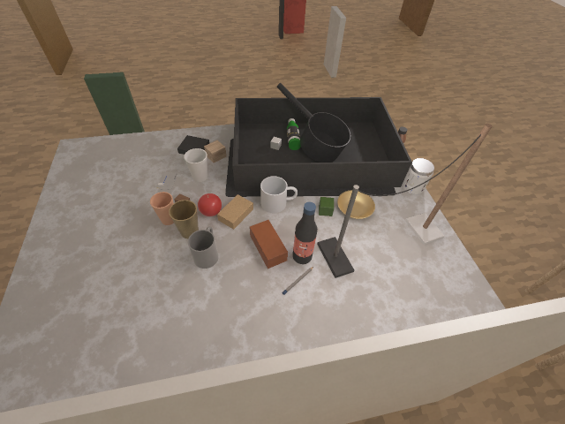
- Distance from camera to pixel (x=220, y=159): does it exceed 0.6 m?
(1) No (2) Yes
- 2
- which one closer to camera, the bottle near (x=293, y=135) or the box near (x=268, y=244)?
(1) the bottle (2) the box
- 2
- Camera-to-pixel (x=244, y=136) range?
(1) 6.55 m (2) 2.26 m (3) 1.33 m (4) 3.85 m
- 3
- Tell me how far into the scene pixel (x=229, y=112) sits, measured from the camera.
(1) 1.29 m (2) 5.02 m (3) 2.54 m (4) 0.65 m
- 3
